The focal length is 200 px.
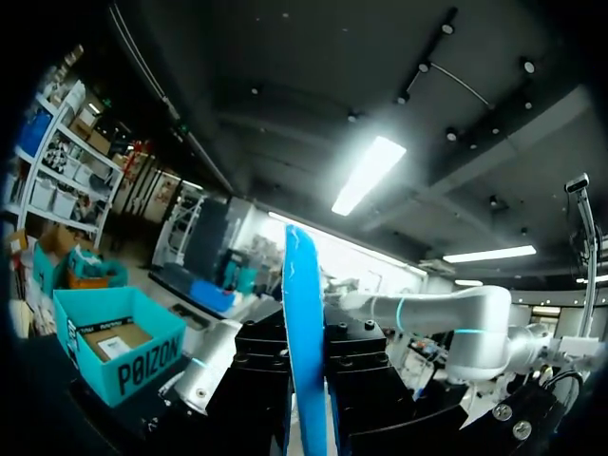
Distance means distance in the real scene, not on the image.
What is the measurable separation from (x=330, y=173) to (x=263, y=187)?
188.3cm

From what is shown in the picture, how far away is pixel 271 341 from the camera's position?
74mm

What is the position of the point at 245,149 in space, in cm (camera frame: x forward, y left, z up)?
(318.8, 113.7, 148.6)

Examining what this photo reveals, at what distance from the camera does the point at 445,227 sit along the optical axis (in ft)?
9.688

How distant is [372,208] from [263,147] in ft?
7.013

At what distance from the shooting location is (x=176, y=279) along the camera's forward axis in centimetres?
138.6

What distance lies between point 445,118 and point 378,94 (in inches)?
26.93

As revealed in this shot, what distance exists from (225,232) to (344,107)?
5.693ft

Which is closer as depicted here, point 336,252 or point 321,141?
point 321,141

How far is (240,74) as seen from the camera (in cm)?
168.5

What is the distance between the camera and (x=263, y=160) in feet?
10.867

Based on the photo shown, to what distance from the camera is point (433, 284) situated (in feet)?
14.558

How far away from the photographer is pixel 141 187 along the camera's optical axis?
291.3 cm

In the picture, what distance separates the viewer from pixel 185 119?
7.308ft

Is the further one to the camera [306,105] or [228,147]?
[228,147]

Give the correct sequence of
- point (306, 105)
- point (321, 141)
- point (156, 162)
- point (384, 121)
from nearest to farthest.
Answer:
point (384, 121)
point (306, 105)
point (321, 141)
point (156, 162)

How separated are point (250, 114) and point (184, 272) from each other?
85.02 inches

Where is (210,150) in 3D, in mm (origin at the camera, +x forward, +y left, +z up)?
(2982, 1742, 1458)

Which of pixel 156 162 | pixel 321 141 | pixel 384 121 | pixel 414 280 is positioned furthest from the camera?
pixel 414 280

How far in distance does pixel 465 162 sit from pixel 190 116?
3.608 meters

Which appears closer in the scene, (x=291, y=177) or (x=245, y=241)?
(x=291, y=177)

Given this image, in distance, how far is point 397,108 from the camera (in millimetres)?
1544

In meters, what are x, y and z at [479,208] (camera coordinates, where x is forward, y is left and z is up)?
(2.172, -2.495, 0.378)
